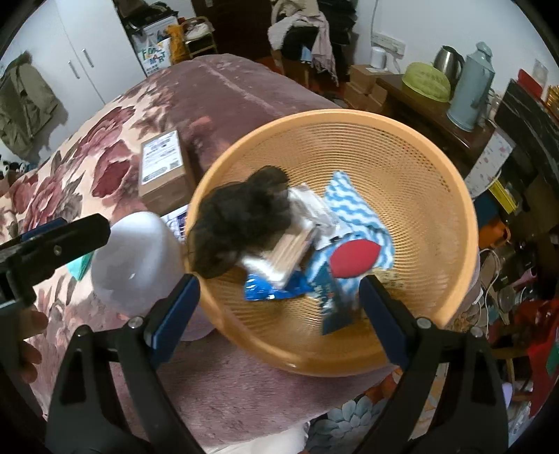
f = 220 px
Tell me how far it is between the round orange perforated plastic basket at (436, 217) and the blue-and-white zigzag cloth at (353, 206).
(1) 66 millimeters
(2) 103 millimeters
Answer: 2
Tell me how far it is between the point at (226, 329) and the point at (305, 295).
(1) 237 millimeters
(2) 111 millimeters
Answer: 2
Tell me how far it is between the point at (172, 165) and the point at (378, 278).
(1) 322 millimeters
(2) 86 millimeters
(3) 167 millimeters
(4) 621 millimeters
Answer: 1
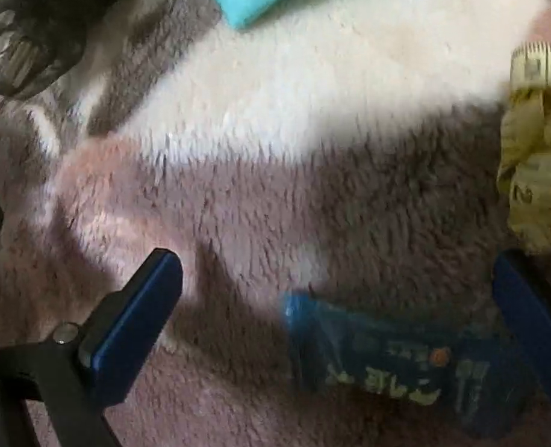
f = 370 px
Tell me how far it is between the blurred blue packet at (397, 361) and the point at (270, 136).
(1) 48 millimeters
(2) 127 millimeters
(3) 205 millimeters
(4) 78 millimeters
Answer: 4
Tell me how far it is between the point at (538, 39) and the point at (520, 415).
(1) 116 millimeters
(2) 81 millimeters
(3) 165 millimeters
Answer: 1
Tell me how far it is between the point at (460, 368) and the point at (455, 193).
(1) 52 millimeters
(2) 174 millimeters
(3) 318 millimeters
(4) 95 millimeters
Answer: 1
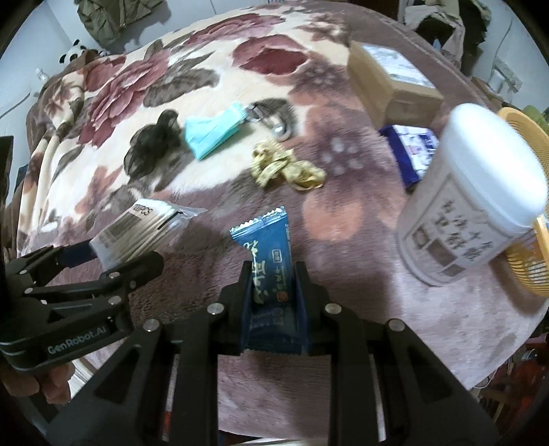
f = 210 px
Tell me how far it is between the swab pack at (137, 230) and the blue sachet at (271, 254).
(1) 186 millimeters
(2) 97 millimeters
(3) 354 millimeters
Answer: 2
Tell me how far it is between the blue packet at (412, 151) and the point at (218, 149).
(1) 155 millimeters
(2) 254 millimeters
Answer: 2
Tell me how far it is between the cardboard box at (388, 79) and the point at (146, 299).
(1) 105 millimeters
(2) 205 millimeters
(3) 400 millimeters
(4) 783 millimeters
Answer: 3
